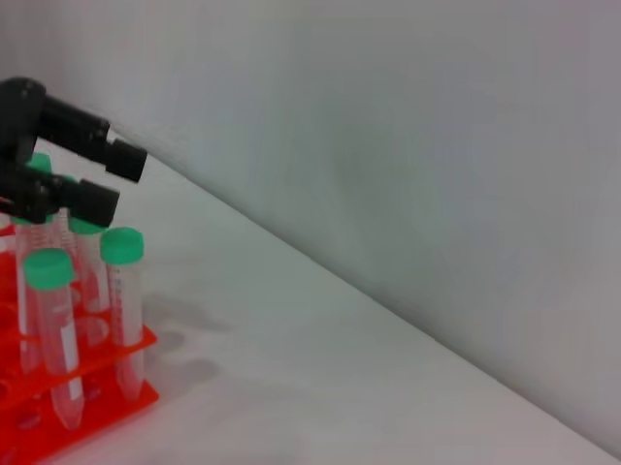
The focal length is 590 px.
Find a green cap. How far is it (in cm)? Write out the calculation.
Position in the image: (49, 270)
Edges: (43, 249), (52, 289)
Span in pixels = √((52 − 43)² + (289 − 249)²) = 41 px
True span ≈ 2.0 cm
Distance = focal length × true span / span in pixels = 590 × 2.0 / 41 = 28.8 cm
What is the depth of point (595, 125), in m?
0.345
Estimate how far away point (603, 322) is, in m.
0.382
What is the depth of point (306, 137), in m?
0.519
